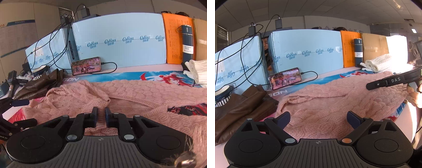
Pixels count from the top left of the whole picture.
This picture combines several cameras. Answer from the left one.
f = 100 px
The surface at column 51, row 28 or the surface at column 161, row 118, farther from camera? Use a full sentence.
Of the surface at column 51, row 28 and the surface at column 161, row 118, the more remote from the camera is the surface at column 51, row 28.
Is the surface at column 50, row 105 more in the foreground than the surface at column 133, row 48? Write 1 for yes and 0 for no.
1
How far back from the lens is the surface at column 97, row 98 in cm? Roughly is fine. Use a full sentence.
The distance from the camera to the surface at column 97, row 98 is 22 cm.
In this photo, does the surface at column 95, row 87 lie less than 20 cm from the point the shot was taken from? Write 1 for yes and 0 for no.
0
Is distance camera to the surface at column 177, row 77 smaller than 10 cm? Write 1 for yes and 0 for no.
0
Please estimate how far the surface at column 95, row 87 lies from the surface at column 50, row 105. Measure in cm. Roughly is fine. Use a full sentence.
The surface at column 95, row 87 and the surface at column 50, row 105 are 14 cm apart.
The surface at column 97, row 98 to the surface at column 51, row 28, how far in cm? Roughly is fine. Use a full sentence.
The real-world distance between the surface at column 97, row 98 and the surface at column 51, row 28 is approximately 315 cm.
